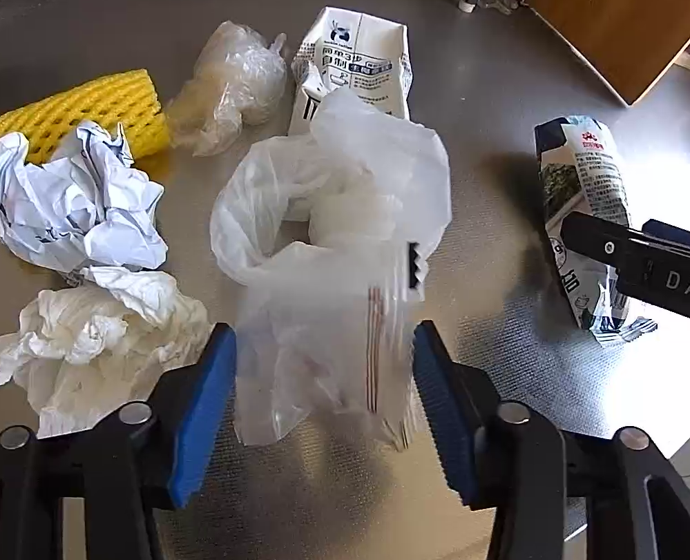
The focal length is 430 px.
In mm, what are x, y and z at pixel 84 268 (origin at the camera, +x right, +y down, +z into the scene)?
(-71, -1, 101)

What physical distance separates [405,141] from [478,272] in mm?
79

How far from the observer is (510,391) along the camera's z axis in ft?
0.537

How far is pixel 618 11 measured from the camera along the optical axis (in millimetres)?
239

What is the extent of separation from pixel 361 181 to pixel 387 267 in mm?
27

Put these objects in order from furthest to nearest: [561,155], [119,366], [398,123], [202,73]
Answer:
[561,155]
[202,73]
[398,123]
[119,366]

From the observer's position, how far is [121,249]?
0.355 ft

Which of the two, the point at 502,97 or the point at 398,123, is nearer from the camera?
the point at 398,123

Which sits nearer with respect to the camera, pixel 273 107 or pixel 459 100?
pixel 273 107

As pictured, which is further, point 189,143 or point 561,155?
point 561,155

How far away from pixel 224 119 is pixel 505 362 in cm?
15.1

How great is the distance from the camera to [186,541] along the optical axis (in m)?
0.116

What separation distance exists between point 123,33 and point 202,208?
0.134 meters

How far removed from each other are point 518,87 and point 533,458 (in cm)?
25.3

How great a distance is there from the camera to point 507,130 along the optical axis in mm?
225

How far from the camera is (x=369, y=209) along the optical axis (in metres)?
0.119

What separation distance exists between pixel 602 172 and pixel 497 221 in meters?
0.061

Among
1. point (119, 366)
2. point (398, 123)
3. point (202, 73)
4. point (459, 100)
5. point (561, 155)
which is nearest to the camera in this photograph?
point (119, 366)

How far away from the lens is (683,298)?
11.9cm

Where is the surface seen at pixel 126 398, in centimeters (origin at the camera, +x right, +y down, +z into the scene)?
(-6.1, 3.5, 10.6)

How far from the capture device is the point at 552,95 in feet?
0.837

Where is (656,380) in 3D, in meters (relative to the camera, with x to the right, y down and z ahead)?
(0.171, 0.061, 0.184)

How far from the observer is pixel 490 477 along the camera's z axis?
7.1 centimetres
